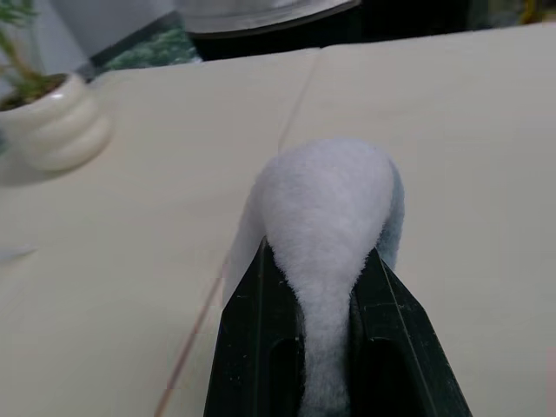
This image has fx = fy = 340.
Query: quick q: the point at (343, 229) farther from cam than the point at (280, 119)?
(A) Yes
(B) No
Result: (B) No
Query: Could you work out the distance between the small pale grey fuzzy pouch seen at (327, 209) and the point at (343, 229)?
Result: 0.005 m
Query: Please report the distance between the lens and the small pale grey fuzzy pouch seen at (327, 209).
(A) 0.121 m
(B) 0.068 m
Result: (B) 0.068 m
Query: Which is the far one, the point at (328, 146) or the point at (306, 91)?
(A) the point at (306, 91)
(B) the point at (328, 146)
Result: (A) the point at (306, 91)
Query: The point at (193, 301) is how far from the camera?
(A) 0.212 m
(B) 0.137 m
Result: (A) 0.212 m
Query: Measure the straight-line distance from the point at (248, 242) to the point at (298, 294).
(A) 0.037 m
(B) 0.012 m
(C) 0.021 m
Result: (A) 0.037 m
